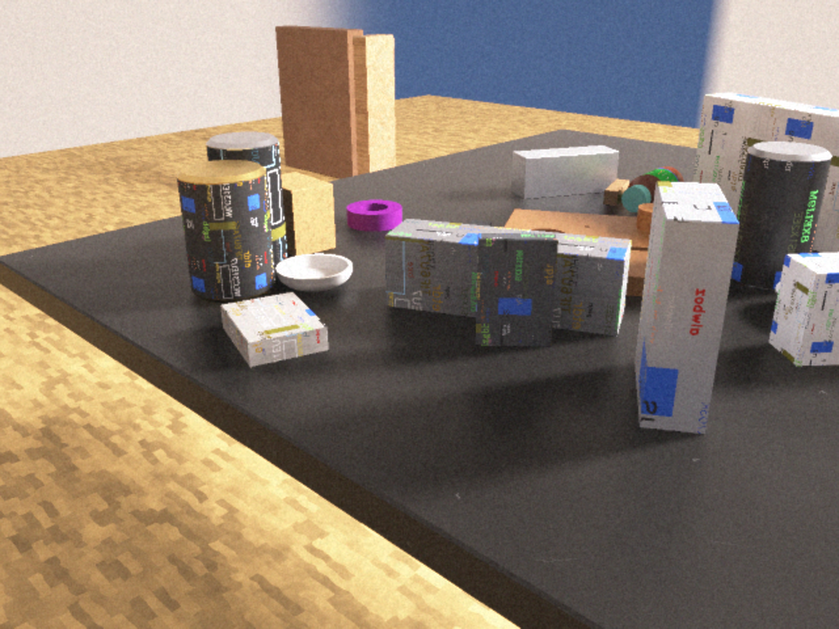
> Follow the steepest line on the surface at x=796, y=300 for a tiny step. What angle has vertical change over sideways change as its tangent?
~90 deg
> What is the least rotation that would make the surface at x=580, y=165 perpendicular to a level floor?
~0 deg
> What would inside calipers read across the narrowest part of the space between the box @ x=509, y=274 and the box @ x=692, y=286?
~62 millimeters
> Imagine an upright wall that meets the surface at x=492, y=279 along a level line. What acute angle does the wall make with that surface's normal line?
~90 deg
